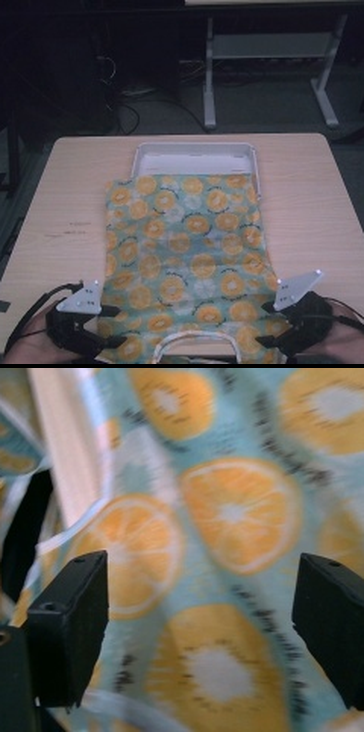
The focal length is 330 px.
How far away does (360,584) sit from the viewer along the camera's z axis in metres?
0.080

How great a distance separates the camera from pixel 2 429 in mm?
219

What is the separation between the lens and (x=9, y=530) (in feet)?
0.690

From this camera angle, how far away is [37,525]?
8.45 inches

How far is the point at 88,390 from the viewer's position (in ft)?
0.562

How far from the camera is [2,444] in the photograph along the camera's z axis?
0.218m

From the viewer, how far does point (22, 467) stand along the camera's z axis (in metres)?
0.217

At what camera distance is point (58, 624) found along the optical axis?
68 millimetres

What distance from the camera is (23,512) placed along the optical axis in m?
0.214

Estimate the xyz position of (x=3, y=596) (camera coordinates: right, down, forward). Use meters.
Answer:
(-0.112, 0.029, 0.202)
